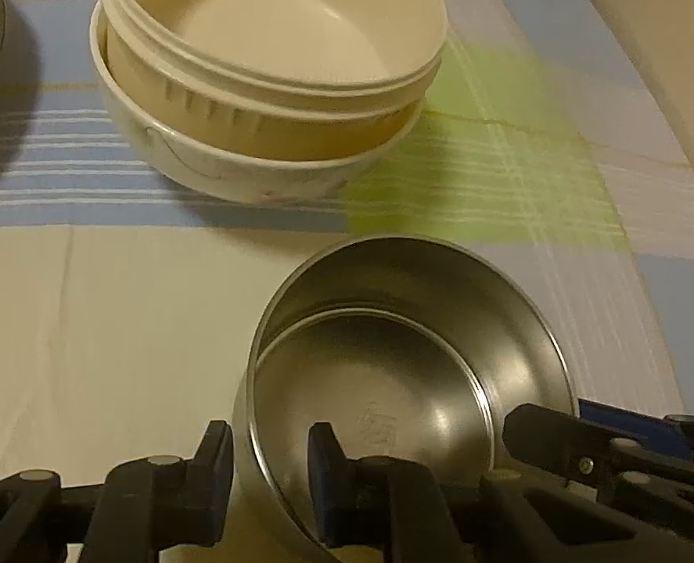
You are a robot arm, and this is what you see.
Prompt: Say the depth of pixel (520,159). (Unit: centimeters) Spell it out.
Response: thirty-one centimetres

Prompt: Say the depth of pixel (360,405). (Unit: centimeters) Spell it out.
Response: twenty centimetres

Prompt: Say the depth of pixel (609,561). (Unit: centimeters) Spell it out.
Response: six centimetres

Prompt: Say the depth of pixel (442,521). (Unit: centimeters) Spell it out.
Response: eight centimetres

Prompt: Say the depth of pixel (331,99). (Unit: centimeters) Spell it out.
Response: sixteen centimetres

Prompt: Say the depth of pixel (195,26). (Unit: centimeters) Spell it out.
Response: twenty-one centimetres

